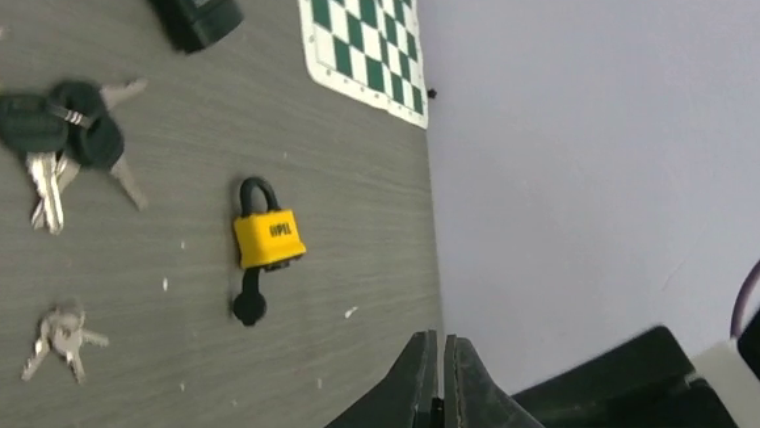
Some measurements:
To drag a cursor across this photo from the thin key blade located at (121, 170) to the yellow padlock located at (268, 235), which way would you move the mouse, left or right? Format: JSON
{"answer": "right"}
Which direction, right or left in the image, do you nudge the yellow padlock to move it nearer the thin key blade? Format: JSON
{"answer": "left"}
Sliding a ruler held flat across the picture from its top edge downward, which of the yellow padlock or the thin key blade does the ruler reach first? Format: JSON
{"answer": "the thin key blade"}
